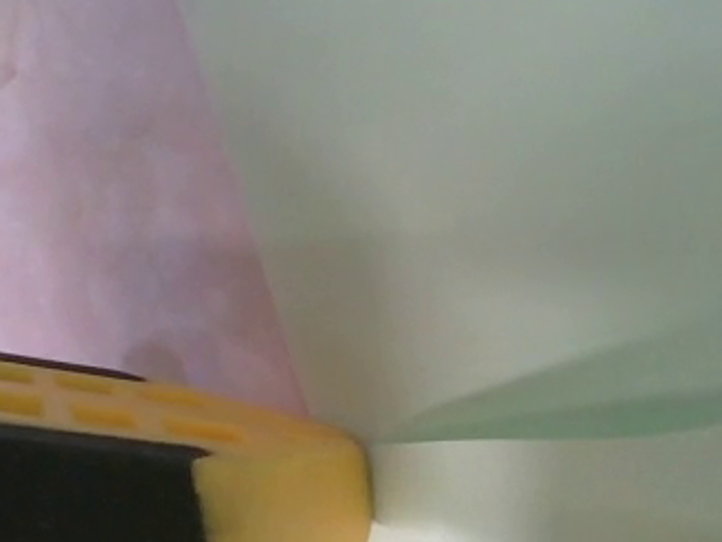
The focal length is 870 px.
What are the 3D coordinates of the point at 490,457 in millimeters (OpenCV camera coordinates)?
(16, 24, 107)

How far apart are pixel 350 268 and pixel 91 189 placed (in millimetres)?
70

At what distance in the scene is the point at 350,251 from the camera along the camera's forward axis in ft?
0.394

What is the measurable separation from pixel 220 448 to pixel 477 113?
0.159ft

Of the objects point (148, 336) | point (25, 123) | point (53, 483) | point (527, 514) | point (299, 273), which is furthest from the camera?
point (25, 123)

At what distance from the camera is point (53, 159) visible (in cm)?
17.6

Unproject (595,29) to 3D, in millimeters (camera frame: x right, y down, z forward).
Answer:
(24, -24, 91)

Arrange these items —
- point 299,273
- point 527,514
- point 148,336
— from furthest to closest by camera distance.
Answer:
point 148,336 > point 299,273 > point 527,514

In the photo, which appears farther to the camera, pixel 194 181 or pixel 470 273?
pixel 194 181

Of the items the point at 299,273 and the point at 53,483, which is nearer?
the point at 53,483

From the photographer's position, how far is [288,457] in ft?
0.337

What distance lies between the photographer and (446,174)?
107 millimetres

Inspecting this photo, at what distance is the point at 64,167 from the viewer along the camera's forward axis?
173 mm

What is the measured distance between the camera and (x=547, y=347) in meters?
0.099

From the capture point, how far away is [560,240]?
0.096 metres

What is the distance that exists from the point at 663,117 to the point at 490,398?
3.9 centimetres

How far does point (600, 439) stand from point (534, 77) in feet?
0.134

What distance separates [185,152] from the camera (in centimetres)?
14.4

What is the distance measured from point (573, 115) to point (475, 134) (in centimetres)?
1.3

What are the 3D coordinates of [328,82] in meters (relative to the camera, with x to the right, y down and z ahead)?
(-0.004, -0.025, 0.119)

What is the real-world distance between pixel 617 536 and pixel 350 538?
0.039 meters

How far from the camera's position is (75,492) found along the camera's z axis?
0.080 metres

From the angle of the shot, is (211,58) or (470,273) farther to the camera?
(211,58)
